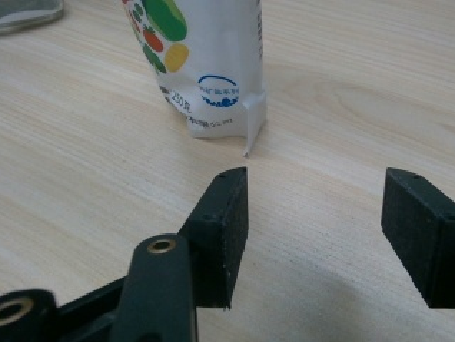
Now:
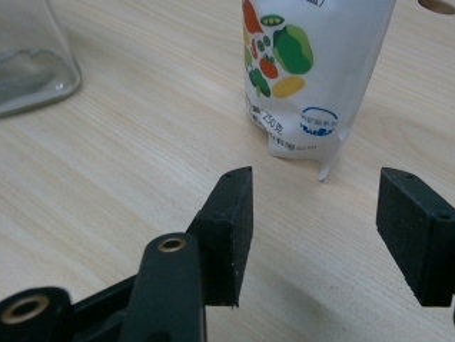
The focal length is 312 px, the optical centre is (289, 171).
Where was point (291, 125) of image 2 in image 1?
[195, 100]
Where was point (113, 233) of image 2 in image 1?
[15, 241]
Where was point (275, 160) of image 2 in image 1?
[198, 142]
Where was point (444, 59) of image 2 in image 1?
[385, 17]
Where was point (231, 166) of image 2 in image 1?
[151, 155]
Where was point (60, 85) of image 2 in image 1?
out of view
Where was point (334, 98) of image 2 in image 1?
[222, 61]
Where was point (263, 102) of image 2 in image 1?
[165, 80]
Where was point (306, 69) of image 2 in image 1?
[184, 33]
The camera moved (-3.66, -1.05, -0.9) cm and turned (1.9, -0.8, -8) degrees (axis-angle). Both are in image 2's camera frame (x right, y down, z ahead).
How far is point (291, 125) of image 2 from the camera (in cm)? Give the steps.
Match in image 1: (195, 100)
Lens distortion: small
With the camera's turn undone = (195, 100) rotated by (-1.9, 0.8, 8) degrees = (210, 99)
Disparity in x = 210 - 291 = -81 px
Pixels from centre = 210 - 289 = -79 px
Depth = (focal length * move right - pixels from centre * move ahead) / disparity = (312 * (-3.66) - (-79) * (-0.9)) / (-81) = (-1141.92 - 71.1) / (-81) = -1213.02 / (-81) = 15.0 cm
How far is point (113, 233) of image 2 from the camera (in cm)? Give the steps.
Match in image 1: (15, 241)
Lens distortion: small
With the camera's turn undone = (15, 241) rotated by (-1.9, 0.8, 8) degrees = (13, 213)
Disparity in x = 13 - 113 = -100 px
Pixels from centre = 13 - 289 = -276 px
Depth = (focal length * move right - pixels from centre * move ahead) / disparity = (312 * (-3.66) - (-276) * (-0.9)) / (-100) = (-1141.92 - 248.4) / (-100) = -1390.32 / (-100) = 13.9 cm
